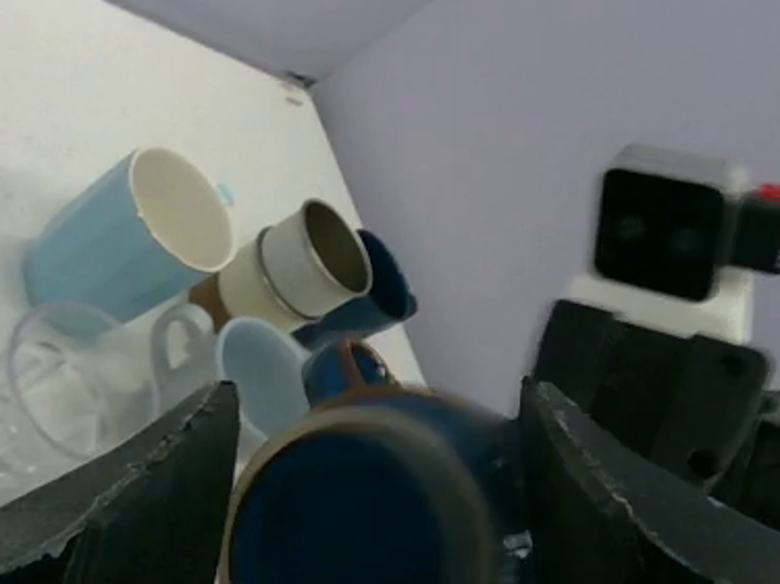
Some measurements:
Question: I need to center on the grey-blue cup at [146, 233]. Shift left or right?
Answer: left

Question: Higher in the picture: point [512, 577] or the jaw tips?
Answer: the jaw tips

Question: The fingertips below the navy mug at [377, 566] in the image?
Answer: no

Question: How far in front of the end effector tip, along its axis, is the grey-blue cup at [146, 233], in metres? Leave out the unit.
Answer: 0.236

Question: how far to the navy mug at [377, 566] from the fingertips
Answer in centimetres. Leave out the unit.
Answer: 2.9

